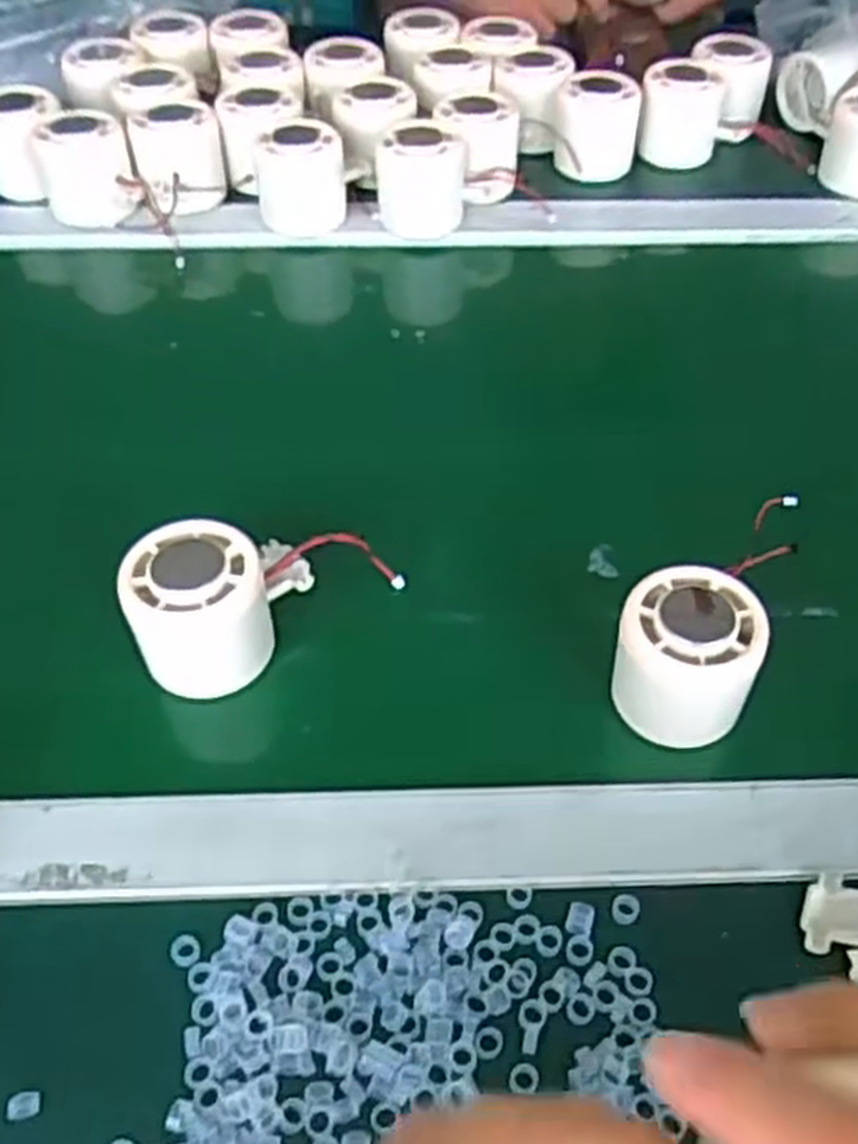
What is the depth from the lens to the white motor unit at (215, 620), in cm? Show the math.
Opposite edges: (116, 582), (314, 582)
Actual size across the view ≈ 8.2 cm
Apparent size = 314 - 116 = 198 px
Focal length ≈ 1050 px
Depth = focal length * actual size / apparent size = 1050 * 8.2 / 198 = 43.5 cm
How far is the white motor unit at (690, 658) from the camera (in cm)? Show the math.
Opposite edges: (688, 564), (688, 750)
Actual size across the view ≈ 7.6 cm
Apparent size = 750 - 564 = 186 px
Depth = focal length * actual size / apparent size = 1050 * 7.6 / 186 = 42.9 cm
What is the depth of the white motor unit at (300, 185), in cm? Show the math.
Opposite edges: (300, 117), (300, 238)
Actual size across the view ≈ 7.7 cm
Apparent size = 238 - 117 = 121 px
Depth = focal length * actual size / apparent size = 1050 * 7.7 / 121 = 66.8 cm
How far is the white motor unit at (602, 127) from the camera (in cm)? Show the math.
Opposite edges: (596, 69), (596, 184)
Actual size across the view ≈ 7.8 cm
Apparent size = 184 - 69 = 115 px
Depth = focal length * actual size / apparent size = 1050 * 7.8 / 115 = 71.2 cm
